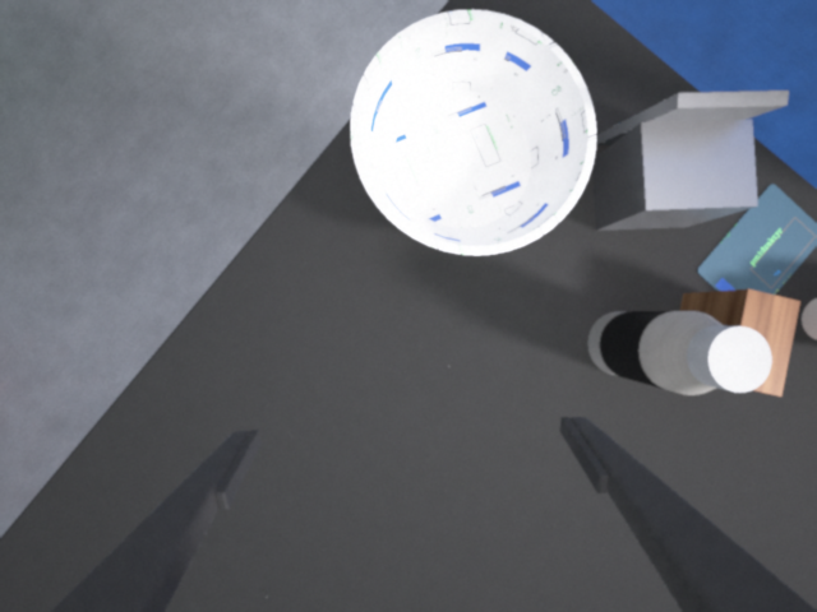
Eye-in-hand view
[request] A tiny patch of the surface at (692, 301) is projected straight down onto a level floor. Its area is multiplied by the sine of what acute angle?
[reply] 0 deg
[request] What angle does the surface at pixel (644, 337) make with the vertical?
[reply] 0 deg
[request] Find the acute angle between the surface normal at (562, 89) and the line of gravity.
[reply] 67 deg
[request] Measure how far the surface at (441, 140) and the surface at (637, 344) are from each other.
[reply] 17.6 centimetres
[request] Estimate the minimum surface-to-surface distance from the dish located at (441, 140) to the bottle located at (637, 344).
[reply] 7.4 centimetres
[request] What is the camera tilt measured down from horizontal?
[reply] 87 deg
